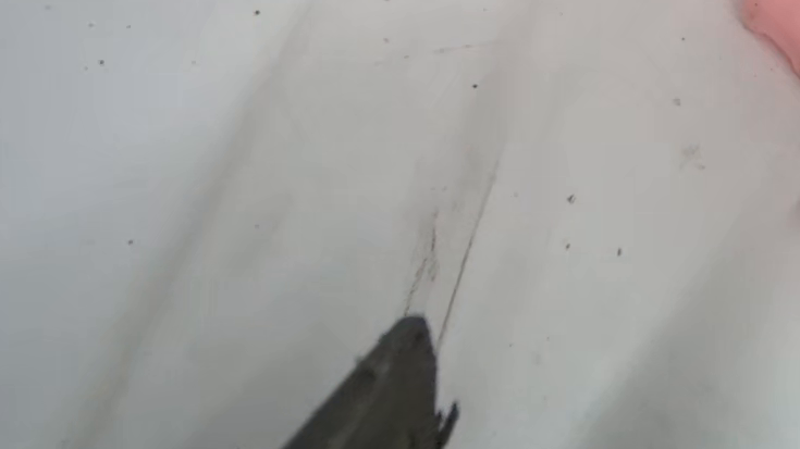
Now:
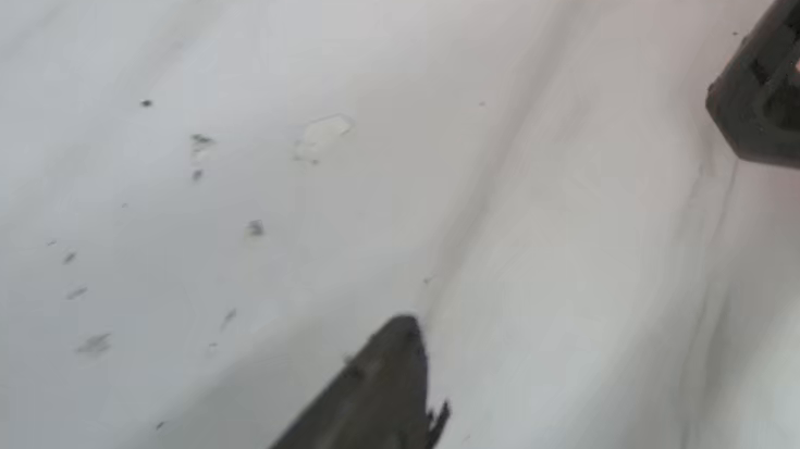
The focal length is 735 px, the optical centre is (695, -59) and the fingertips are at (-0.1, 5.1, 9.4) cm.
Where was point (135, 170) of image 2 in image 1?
out of view
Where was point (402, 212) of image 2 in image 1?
[7, 415]
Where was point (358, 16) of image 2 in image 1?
out of view
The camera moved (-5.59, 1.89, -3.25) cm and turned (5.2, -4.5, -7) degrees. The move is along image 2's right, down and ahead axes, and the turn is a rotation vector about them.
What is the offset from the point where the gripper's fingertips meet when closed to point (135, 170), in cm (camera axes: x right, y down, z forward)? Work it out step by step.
Same point in image 1: out of view, so can't triangulate
Depth by eye: about 16.1 cm
Right of the camera: about -12.3 cm
Down from the camera: about 4.7 cm
From the fingertips = (right, down, depth) - fingertips = (-12.3, 4.7, 16.1) - (-0.1, 5.1, 9.4) = (-12.2, -0.4, 6.7) cm
Between the fingers? no
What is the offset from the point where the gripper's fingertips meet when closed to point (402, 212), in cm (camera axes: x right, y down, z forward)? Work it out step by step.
Same point in image 1: (7, 415)
Lens distortion: small
With the camera's turn undone = (7, 415) rotated by (-5.2, 4.5, 7) degrees = (19, 391)
Disparity in x = 19 - 402 = -383 px
Pixels from centre = 19 - 695 = -676 px
Depth = (focal length * move right - pixels from centre * move ahead) / disparity = (735 * (-5.59) - (-676) * (-3.25)) / (-383) = (-4108.65 - 2197) / (-383) = -6305.65 / (-383) = 16.5 cm
Right of the camera: about -6.6 cm
Down from the camera: about 5.7 cm
From the fingertips = (right, down, depth) - fingertips = (-6.6, 5.7, 16.5) - (-0.1, 5.1, 9.4) = (-6.5, 0.6, 7.1) cm
Between the fingers? no
